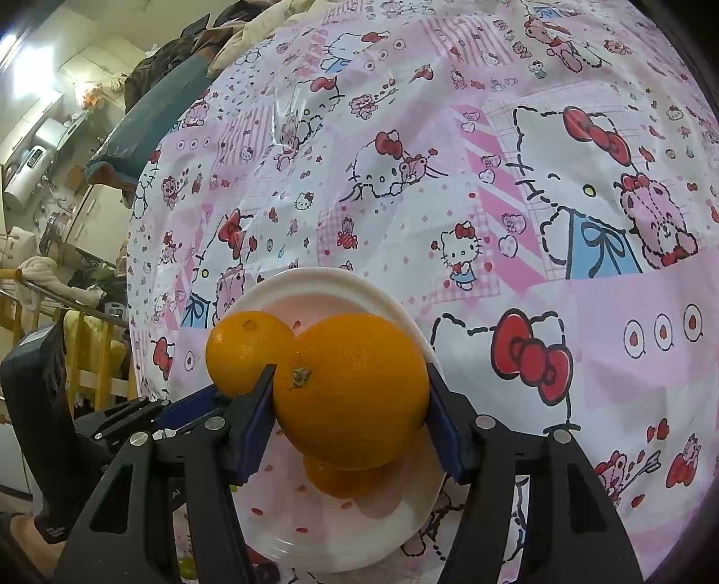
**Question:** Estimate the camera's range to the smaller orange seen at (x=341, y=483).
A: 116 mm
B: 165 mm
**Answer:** A: 116 mm

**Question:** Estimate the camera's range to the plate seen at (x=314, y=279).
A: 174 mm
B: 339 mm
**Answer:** A: 174 mm

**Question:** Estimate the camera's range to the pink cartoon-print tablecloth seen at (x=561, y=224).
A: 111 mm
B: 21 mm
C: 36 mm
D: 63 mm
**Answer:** A: 111 mm

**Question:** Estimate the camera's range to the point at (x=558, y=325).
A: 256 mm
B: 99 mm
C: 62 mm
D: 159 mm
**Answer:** B: 99 mm

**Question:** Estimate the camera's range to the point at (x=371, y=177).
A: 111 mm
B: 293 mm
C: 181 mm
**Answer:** C: 181 mm

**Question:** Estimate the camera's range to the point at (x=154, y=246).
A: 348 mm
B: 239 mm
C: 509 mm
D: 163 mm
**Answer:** A: 348 mm

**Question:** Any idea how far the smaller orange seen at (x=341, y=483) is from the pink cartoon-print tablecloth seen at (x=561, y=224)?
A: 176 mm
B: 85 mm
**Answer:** A: 176 mm

